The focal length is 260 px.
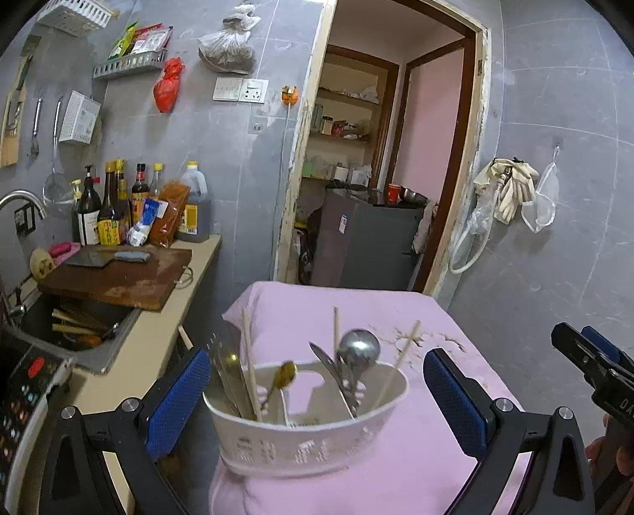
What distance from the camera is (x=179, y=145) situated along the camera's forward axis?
0.707 metres

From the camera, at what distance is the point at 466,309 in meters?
1.035

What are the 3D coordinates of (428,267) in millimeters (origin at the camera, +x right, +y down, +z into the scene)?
(537, 45, 1170)

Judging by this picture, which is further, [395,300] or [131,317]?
[395,300]

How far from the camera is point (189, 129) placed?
2.280 ft

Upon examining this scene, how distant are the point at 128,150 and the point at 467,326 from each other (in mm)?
1547

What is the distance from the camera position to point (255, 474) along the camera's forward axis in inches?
7.80

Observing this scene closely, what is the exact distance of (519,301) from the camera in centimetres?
74.4

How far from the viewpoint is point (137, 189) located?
677 millimetres

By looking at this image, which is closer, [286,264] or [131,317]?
[131,317]

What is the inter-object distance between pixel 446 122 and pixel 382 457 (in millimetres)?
1658

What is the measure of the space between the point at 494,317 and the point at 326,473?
96.6 centimetres

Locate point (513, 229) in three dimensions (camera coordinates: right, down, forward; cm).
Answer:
(77.6, -13.0, 80.6)

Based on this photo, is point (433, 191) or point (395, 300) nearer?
point (395, 300)

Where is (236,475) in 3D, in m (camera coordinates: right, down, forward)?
(-0.095, 0.249, 0.208)

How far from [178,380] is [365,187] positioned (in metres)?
2.128

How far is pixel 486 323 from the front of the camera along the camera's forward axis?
89.7cm

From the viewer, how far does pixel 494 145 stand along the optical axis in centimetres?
87.3

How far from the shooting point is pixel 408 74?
1.650m

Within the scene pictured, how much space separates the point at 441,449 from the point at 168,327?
1.554 feet

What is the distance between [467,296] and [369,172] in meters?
1.382

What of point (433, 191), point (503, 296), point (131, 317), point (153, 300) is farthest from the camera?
point (433, 191)

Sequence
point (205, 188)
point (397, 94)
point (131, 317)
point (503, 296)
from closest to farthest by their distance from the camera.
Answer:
point (131, 317) → point (205, 188) → point (503, 296) → point (397, 94)
